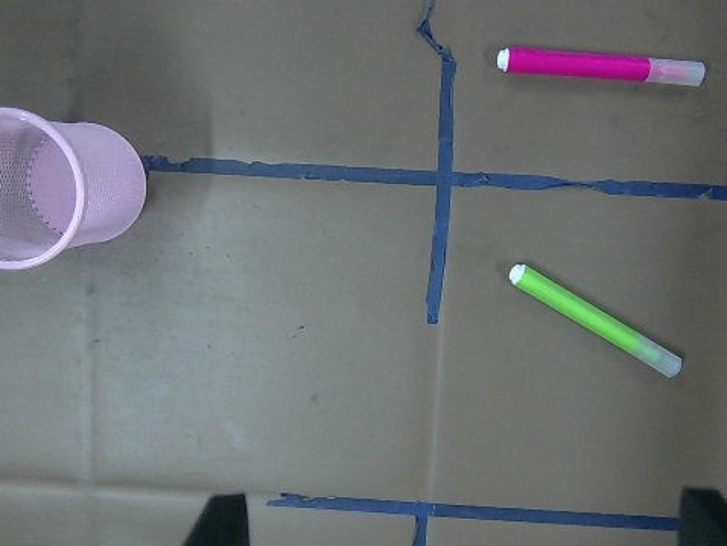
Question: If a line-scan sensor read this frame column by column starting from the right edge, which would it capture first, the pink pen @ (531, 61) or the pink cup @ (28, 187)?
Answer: the pink pen

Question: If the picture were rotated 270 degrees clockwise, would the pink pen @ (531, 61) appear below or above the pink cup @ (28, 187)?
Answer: above

